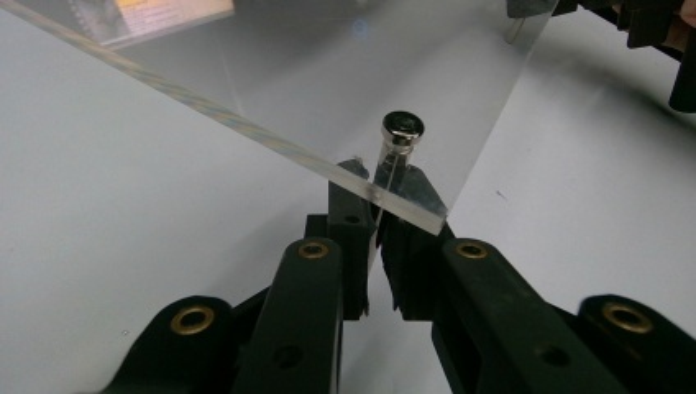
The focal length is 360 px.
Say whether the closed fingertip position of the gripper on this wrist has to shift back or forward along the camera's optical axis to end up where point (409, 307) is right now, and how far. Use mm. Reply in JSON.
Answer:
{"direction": "back", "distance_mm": 32}

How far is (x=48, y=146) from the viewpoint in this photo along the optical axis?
120mm

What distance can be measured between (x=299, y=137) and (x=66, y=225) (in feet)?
0.283

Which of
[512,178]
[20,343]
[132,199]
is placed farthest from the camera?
[512,178]

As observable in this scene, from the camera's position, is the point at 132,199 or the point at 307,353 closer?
the point at 307,353

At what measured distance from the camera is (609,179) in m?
0.195

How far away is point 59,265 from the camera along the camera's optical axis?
0.102 meters

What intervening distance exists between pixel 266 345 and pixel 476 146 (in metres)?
0.158

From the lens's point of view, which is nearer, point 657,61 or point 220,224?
point 220,224

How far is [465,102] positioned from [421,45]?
51mm

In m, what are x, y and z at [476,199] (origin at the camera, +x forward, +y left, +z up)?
(0.160, -0.058, -0.001)

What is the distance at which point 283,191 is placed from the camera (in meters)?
0.135

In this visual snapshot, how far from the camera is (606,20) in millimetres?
331

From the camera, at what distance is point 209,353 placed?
51mm

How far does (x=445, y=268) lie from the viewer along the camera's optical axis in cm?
7.0

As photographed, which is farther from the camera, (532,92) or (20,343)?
(532,92)

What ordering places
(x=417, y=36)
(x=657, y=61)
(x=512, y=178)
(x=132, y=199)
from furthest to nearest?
1. (x=657, y=61)
2. (x=417, y=36)
3. (x=512, y=178)
4. (x=132, y=199)

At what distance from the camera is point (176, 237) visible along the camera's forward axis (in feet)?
0.377

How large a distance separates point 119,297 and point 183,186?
0.041 m

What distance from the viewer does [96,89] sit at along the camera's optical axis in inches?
5.45

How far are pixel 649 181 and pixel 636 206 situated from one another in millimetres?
30

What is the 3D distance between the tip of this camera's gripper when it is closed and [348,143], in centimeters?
5.3

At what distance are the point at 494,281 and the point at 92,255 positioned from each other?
111 millimetres

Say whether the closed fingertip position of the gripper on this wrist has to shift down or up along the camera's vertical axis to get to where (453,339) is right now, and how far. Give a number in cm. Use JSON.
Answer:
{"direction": "down", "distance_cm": 2.6}

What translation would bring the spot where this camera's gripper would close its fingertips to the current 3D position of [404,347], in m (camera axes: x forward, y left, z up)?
(0.003, -0.008, -0.046)

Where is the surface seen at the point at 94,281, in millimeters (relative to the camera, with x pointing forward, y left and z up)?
(102, 73, -24)

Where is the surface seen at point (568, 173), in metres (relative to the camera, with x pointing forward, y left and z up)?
(0.188, -0.117, 0.013)
